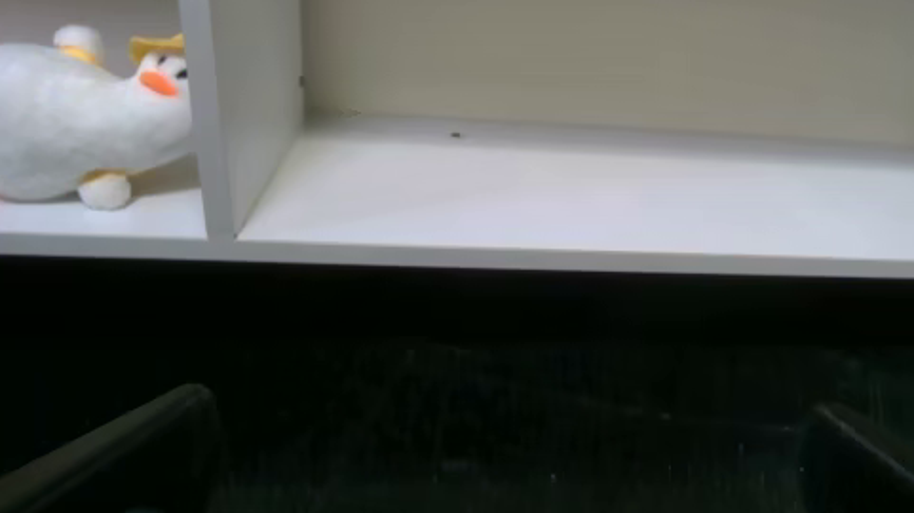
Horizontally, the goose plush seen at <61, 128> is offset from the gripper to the left.
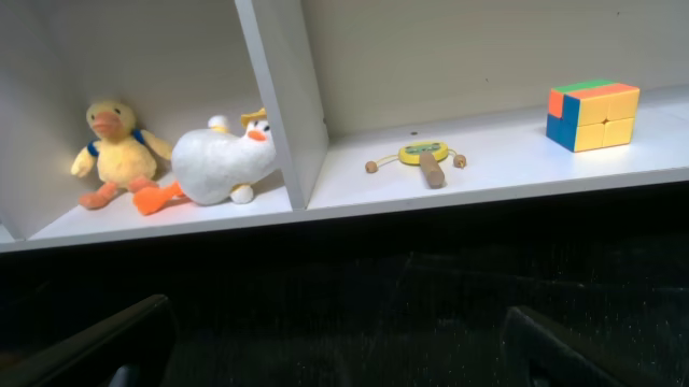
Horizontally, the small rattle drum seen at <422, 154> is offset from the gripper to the right.
